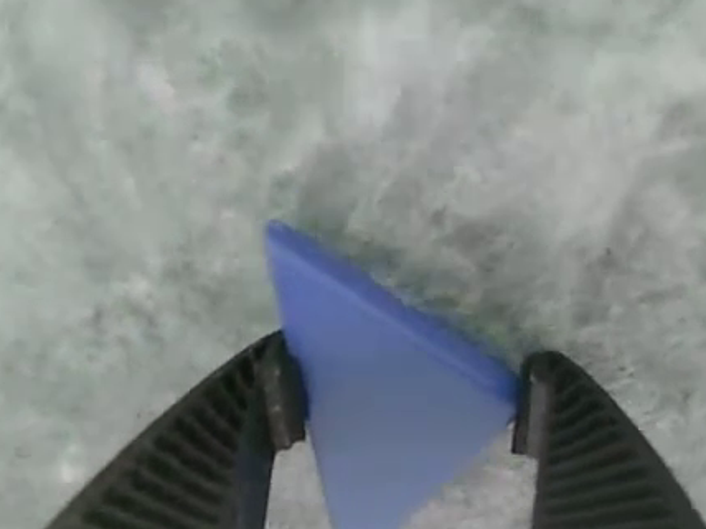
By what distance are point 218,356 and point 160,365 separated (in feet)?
0.033

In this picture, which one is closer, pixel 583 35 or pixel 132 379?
pixel 583 35

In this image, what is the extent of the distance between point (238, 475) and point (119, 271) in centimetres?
4.0

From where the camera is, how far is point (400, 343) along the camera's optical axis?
4.32 inches

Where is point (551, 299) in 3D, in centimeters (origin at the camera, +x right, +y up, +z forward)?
(3.0, -0.5, 11.2)

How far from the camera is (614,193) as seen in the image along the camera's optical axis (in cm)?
10.3

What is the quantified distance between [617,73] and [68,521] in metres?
0.086

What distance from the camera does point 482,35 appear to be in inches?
3.74

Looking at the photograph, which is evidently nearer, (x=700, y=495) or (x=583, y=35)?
(x=583, y=35)

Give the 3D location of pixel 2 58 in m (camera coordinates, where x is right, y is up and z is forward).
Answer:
(-0.048, 0.028, 0.105)

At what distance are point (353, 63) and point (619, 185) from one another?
0.133 feet

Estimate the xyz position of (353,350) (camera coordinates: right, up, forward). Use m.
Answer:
(0.000, -0.013, 0.112)

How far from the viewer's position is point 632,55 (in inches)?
3.69

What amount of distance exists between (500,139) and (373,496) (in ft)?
0.211

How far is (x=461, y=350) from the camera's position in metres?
0.112

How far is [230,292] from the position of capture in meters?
0.118

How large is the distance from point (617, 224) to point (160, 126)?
6.7 centimetres

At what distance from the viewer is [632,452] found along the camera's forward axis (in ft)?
0.320

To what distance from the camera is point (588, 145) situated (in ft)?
0.328

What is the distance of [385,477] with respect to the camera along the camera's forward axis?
12.4 centimetres
